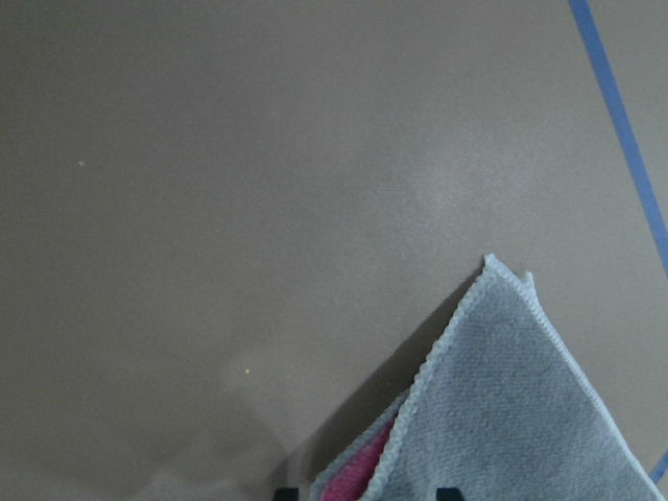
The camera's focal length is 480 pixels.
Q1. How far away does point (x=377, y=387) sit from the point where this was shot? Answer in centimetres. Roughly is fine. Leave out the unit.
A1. 17

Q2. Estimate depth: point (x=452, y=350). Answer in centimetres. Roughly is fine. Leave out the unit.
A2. 18

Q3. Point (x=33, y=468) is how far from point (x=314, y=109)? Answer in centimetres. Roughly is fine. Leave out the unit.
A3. 13

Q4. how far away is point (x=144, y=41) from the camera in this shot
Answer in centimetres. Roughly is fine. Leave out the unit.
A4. 13

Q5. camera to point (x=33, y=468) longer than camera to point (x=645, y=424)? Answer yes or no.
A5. No.

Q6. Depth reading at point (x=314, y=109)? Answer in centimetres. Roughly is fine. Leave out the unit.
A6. 15

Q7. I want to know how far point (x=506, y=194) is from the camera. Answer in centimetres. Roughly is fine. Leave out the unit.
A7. 19

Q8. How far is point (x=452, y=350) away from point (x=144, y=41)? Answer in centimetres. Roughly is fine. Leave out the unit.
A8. 14

